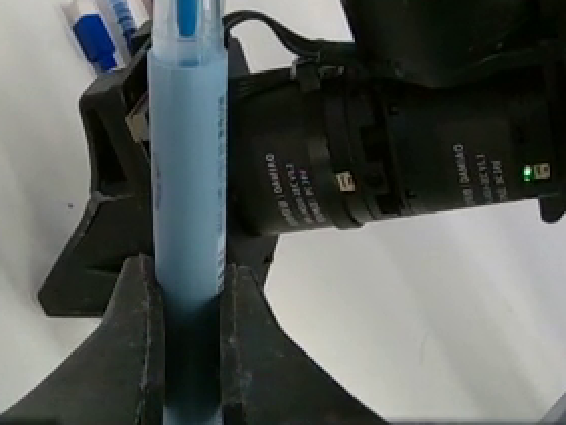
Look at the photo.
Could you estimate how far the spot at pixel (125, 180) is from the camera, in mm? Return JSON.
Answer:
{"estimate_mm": 266}
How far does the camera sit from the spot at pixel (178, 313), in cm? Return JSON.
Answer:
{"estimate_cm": 12.1}
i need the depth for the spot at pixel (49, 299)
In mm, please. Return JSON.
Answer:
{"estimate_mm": 318}
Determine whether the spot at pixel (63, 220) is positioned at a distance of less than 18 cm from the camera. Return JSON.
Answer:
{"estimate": false}
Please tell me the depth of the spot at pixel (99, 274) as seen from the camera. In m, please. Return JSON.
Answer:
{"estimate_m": 0.304}
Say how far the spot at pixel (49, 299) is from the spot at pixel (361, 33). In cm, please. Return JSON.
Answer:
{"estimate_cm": 17.6}
